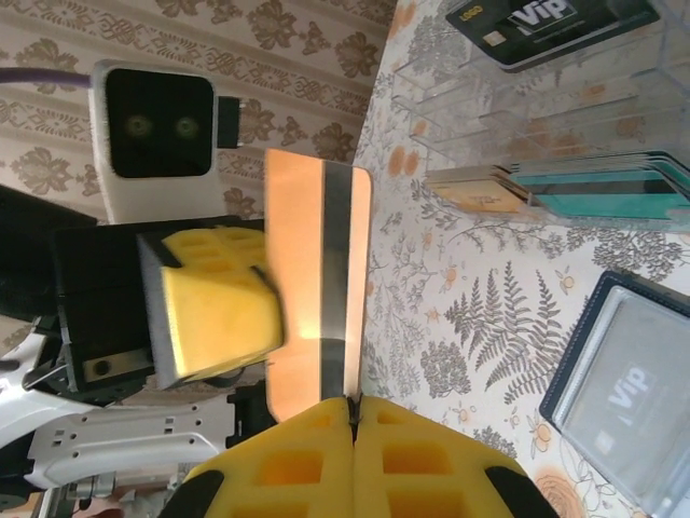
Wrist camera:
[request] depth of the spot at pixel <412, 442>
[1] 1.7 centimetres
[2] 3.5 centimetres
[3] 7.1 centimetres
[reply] [3]
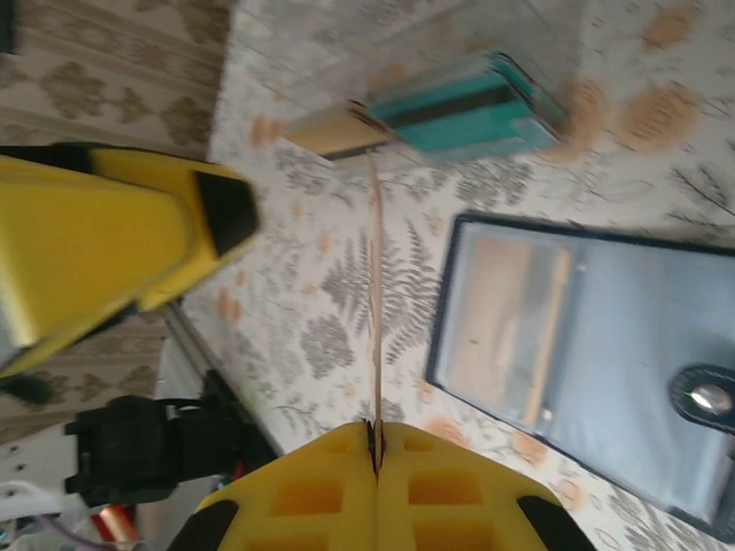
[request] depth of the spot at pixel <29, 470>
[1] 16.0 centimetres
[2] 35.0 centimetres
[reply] [2]
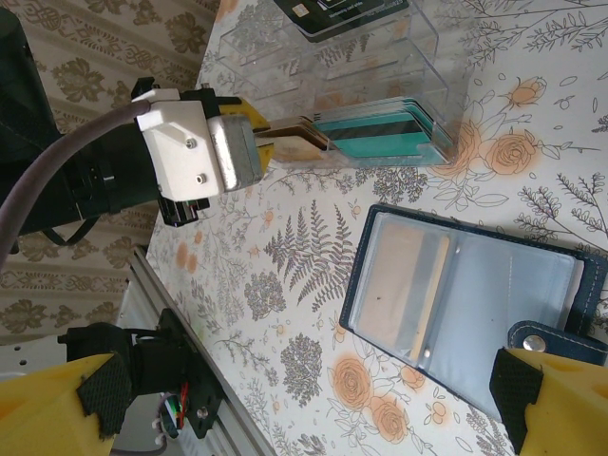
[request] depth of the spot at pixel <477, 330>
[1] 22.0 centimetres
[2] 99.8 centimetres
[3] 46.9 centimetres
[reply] [1]
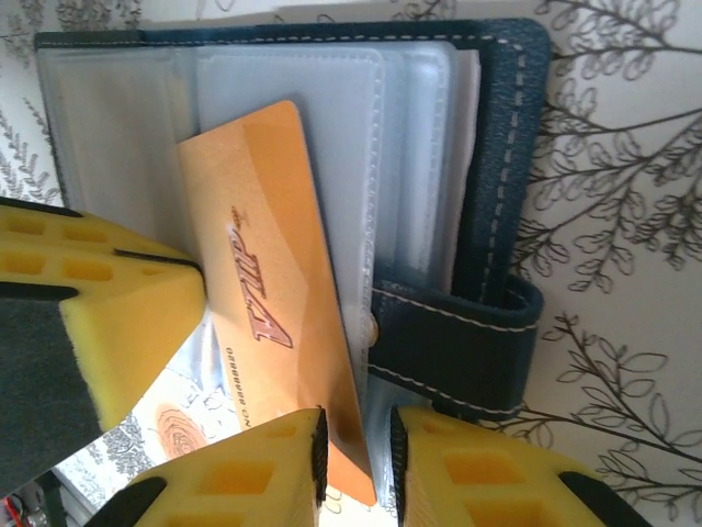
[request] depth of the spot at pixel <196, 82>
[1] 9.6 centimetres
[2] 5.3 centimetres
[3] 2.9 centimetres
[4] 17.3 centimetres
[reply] [1]
